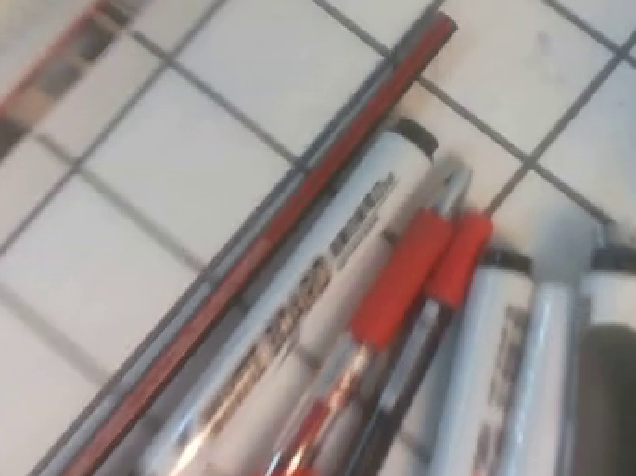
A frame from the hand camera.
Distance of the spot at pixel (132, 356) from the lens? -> 30.2 centimeters
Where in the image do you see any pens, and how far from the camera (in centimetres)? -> (295, 308), 28.7 centimeters
